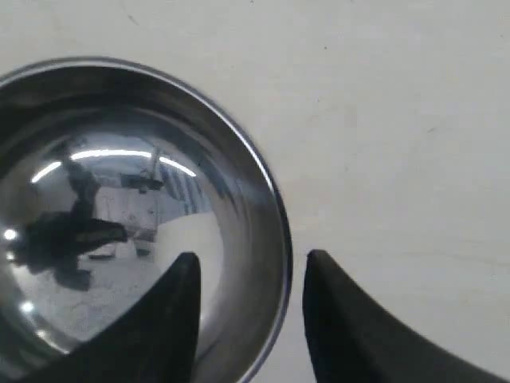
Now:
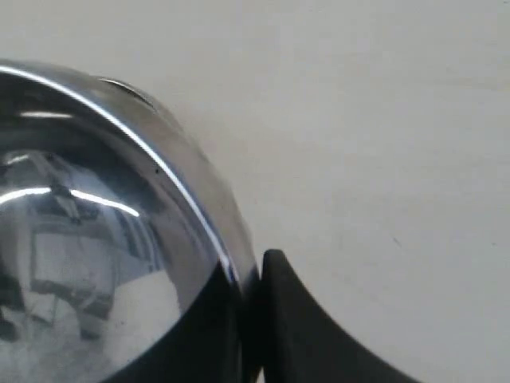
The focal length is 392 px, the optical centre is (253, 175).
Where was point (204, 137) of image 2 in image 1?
out of view
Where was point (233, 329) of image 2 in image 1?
on the gripper
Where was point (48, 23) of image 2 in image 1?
out of view
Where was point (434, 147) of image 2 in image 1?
out of view
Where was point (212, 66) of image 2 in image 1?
out of view
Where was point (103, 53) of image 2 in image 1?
out of view
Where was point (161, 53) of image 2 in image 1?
out of view
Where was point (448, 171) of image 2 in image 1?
out of view
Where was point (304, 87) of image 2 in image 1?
out of view
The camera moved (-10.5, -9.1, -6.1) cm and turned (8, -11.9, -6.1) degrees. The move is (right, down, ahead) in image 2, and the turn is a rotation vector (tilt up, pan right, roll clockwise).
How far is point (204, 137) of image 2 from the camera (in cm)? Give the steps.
In image 1: out of view, so can't triangulate
Depth by eye ~ 30.9 cm
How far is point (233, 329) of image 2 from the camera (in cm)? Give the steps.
In image 1: it moves with the camera, so can't triangulate
Depth by eye ~ 7.6 cm
